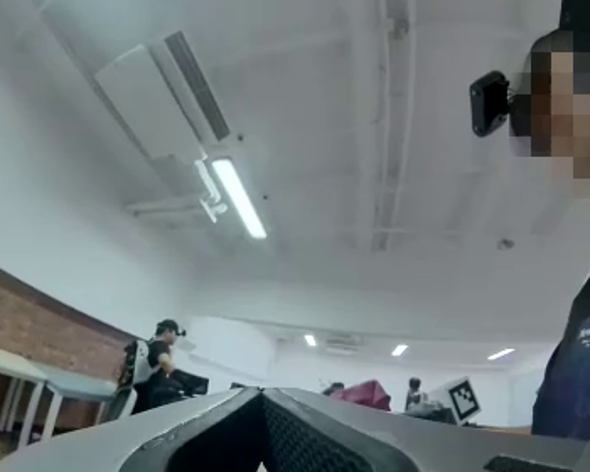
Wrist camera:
### the camera and the spot at pixel [349, 160] more than 2 m apart?
Yes.

### Of the spot at pixel [139, 257] and the spot at pixel [51, 300], which lies nearer to the camera?
spot at pixel [51, 300]

### Can you tell how far the spot at pixel [27, 252] is from the camera in metres? Digits only.
1.62

### Under 2 m from the camera, the spot at pixel [177, 231]?
No.

